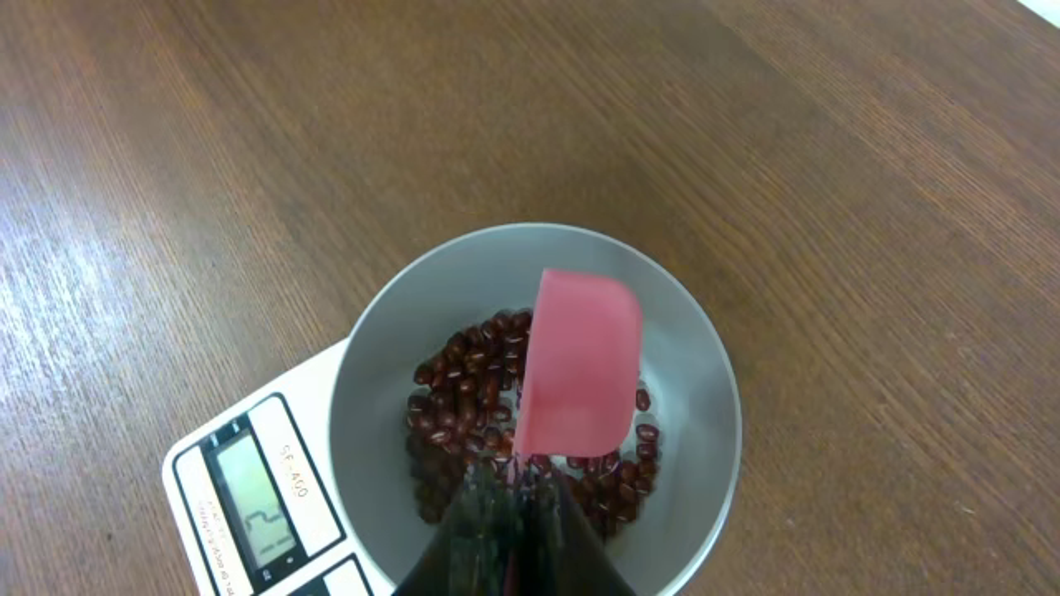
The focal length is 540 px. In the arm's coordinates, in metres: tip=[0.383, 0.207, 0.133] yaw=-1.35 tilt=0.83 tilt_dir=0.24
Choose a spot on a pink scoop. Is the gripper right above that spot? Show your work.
Pink scoop: at (572, 432)
Spot straight below the gripper: (533, 511)
Error right in the image ≈ 0.009 m
Error up in the image ≈ 0.011 m
Image right, in the arm's axes = (cos(yaw), sin(yaw)) = (cos(-1.35), sin(-1.35)) = (0.219, -0.976)
Image up, in the arm's axes = (-sin(yaw), cos(yaw)) = (0.976, 0.219)
Move = error right × image right + error up × image up = 0.009 × (0.219, -0.976) + 0.011 × (0.976, 0.219) = (0.013, -0.006) m
Target = tip + move = (0.383, 0.207) + (0.013, -0.006) = (0.396, 0.201) m
Distance to move = √(0.013² + (-0.006)²) = 0.014 m
Lined up (within 0.02 m)? 0.014 < 0.02, so yes
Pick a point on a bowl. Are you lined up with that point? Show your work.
Bowl: at (472, 278)
Spot straight below the gripper: (533, 511)
Error right in the image ≈ -0.021 m
Error up in the image ≈ 0.075 m
Image right, in the arm's axes = (cos(yaw), sin(yaw)) = (cos(-1.35), sin(-1.35)) = (0.219, -0.976)
Image up, in the arm's axes = (-sin(yaw), cos(yaw)) = (0.976, 0.219)
Move = error right × image right + error up × image up = -0.021 × (0.219, -0.976) + 0.075 × (0.976, 0.219) = (0.069, 0.037) m
Target = tip + move = (0.383, 0.207) + (0.069, 0.037) = (0.452, 0.244) m
Distance to move = √(0.069² + 0.037²) = 0.078 m
Lined up (within 0.02 m)? 0.078 ≥ 0.02, so no
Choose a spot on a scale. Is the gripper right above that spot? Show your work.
Scale: at (267, 535)
Spot straight below the gripper: (533, 511)
Error right in the image ≈ -0.105 m
Error up in the image ≈ -0.010 m
Image right, in the arm's axes = (cos(yaw), sin(yaw)) = (cos(-1.35), sin(-1.35)) = (0.219, -0.976)
Image up, in the arm's axes = (-sin(yaw), cos(yaw)) = (0.976, 0.219)
Move = error right × image right + error up × image up = -0.105 × (0.219, -0.976) + (-0.010) × (0.976, 0.219) = (-0.033, 0.100) m
Target = tip + move = (0.383, 0.207) + (-0.033, 0.100) = (0.350, 0.307) m
Distance to move = √((-0.033)² + 0.100²) = 0.105 m
Lined up (within 0.02 m)? 0.105 ≥ 0.02, so no
